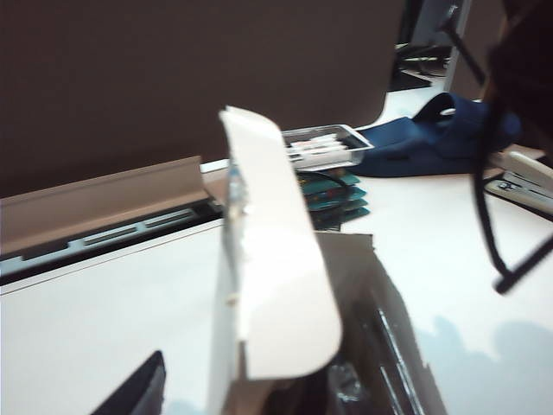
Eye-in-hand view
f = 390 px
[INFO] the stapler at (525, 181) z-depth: 589 millimetres
